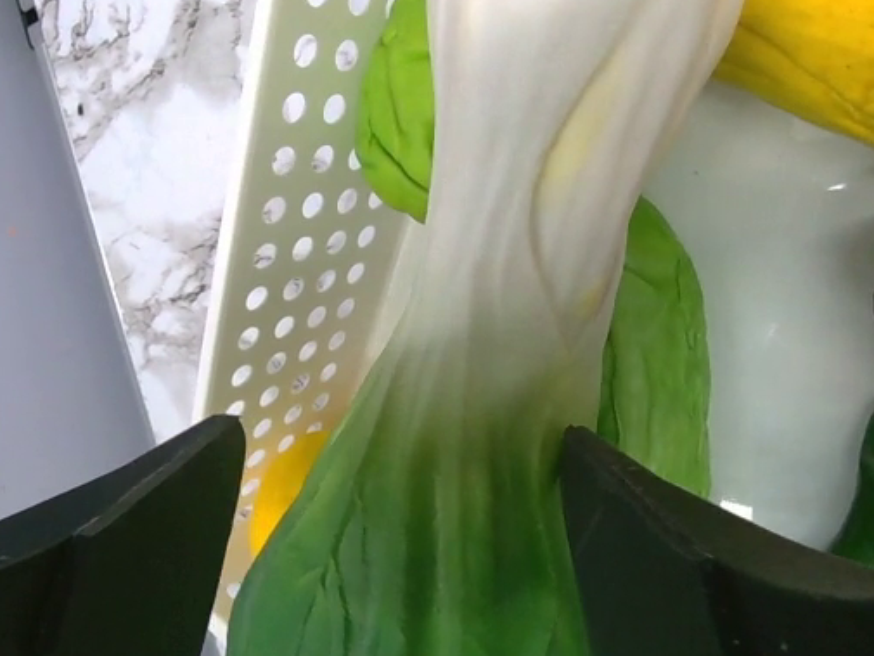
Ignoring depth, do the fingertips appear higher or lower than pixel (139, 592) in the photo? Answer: higher
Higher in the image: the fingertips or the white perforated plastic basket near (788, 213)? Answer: the white perforated plastic basket near (788, 213)
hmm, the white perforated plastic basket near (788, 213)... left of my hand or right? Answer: right
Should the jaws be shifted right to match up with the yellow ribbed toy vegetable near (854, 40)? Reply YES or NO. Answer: YES
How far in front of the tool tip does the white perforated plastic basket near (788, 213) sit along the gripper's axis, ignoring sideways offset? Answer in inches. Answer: 2.7 in
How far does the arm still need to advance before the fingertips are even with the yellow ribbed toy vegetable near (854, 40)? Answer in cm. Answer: 4.9 cm
